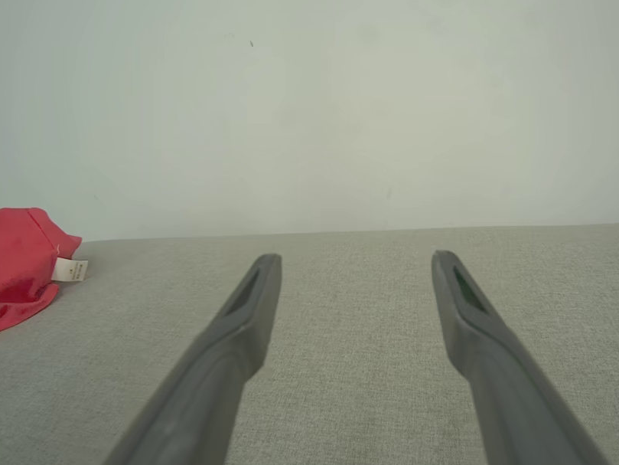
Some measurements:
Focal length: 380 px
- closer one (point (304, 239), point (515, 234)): point (515, 234)
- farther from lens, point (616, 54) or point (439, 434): point (616, 54)
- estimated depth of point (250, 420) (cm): 24
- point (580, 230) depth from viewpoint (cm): 37
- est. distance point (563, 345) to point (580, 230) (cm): 21
